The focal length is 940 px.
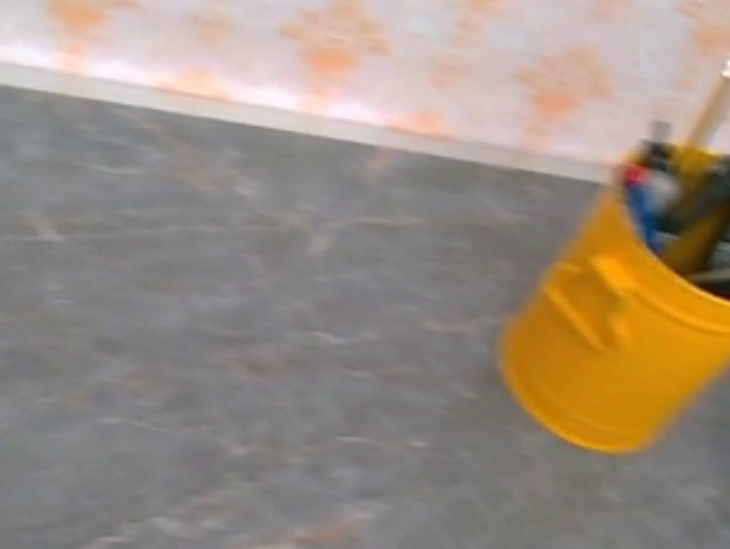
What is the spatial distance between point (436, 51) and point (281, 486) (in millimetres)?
287

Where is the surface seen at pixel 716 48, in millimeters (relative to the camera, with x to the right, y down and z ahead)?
(203, -129, 581)

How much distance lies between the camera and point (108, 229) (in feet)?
1.505

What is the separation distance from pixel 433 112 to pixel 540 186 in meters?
0.080

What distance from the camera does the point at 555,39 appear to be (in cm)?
56.6

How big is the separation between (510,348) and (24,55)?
31.6cm

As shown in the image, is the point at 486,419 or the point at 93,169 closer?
the point at 486,419

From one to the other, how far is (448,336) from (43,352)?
0.651 feet

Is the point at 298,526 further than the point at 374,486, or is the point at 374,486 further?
the point at 374,486

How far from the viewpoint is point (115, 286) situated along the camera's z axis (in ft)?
1.431

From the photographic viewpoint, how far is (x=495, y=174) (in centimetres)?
57.6

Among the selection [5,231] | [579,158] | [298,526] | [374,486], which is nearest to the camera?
[298,526]

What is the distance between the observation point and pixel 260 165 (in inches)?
20.48

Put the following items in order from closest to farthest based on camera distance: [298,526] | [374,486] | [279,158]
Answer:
[298,526] → [374,486] → [279,158]

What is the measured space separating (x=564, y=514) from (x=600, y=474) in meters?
0.034

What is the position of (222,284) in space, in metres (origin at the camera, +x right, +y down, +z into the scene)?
(-0.070, 0.005, 0.457)

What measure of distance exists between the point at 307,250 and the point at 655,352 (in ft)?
0.588

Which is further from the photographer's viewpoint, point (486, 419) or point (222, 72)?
point (222, 72)

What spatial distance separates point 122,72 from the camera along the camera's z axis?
54.9 centimetres

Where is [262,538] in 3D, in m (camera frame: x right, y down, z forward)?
(-0.042, 0.109, 0.374)

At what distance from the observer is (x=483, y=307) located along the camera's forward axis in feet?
1.640

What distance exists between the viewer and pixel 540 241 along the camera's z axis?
54.8 cm

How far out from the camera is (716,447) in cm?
48.3
